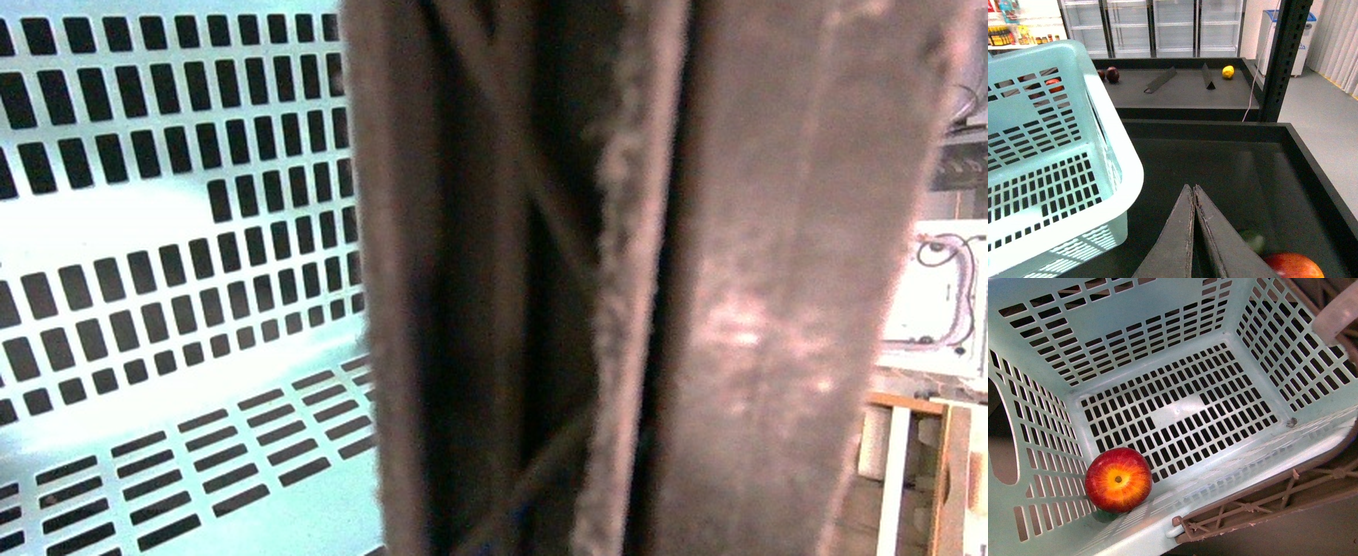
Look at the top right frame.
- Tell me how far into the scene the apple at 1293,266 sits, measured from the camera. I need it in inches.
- 16.6 in
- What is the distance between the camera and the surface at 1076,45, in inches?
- 12.7 in
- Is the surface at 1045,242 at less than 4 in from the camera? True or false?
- False
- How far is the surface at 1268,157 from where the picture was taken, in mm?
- 771 mm
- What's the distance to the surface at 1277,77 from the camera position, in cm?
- 73.7 cm
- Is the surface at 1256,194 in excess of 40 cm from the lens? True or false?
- True
